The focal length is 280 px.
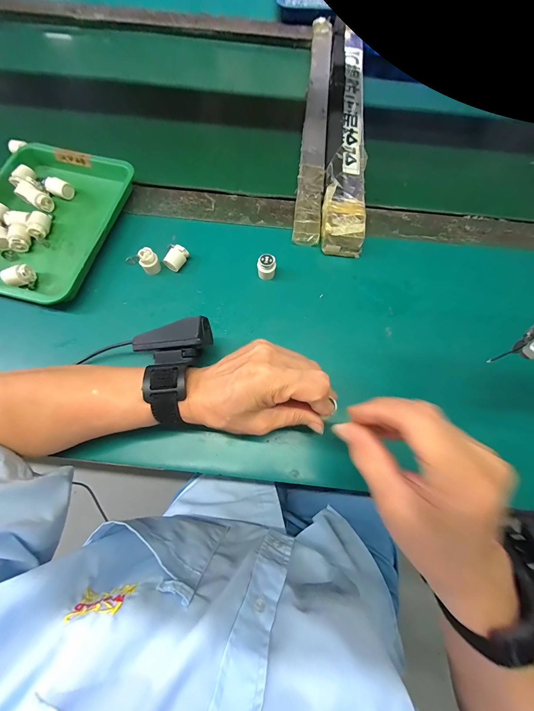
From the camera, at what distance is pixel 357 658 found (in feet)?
0.64

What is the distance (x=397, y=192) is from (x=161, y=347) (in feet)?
1.32

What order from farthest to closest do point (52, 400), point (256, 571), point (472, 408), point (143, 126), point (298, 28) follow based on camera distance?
1. point (298, 28)
2. point (143, 126)
3. point (472, 408)
4. point (256, 571)
5. point (52, 400)

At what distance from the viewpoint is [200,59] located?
77.6cm

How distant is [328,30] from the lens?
510 mm

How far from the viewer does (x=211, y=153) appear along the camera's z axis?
483 mm

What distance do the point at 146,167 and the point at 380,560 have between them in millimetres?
746

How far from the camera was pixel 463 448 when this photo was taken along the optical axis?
0.14m

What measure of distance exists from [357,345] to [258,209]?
0.741 ft

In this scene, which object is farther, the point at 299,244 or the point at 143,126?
the point at 143,126

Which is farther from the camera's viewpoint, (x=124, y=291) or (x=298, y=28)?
(x=298, y=28)

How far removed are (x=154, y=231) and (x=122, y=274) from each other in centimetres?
7.4

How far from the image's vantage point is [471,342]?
0.997 feet

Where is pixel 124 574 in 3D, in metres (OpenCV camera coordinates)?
(-0.116, 0.178, 0.227)

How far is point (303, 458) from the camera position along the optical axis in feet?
0.89

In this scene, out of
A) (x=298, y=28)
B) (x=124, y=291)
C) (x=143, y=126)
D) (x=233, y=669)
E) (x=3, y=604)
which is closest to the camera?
(x=3, y=604)

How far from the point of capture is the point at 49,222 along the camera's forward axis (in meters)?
0.35

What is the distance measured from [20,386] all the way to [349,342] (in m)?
0.31

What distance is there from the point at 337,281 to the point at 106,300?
277mm

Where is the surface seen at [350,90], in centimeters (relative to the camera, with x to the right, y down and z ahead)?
(12.8, -40.4, 42.5)

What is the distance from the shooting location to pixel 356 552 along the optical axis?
0.39m

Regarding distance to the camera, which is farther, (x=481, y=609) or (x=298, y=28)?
(x=298, y=28)

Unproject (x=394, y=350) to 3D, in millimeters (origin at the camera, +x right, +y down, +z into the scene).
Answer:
(143, -6, 314)
